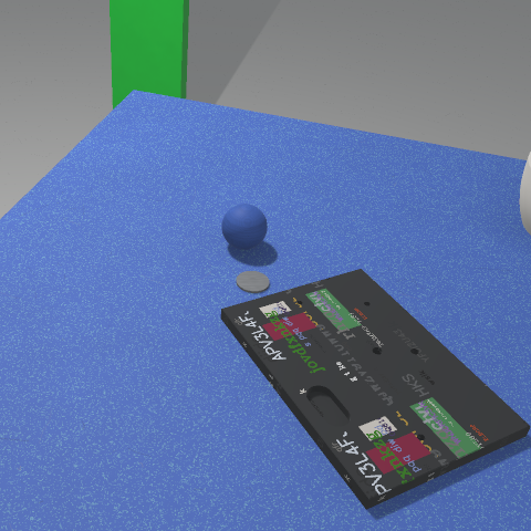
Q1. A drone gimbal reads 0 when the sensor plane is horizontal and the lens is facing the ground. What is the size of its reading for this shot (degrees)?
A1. 54

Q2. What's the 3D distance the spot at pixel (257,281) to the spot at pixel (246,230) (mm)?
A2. 42

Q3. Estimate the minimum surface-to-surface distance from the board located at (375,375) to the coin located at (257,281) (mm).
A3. 14

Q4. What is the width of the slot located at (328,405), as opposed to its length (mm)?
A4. 17

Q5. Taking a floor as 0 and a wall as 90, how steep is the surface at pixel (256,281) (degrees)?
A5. 0

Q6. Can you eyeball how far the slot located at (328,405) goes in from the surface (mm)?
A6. 5

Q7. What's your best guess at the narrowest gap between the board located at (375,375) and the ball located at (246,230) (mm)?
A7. 56

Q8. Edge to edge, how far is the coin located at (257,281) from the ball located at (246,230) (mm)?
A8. 22

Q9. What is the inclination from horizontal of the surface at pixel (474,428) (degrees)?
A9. 0

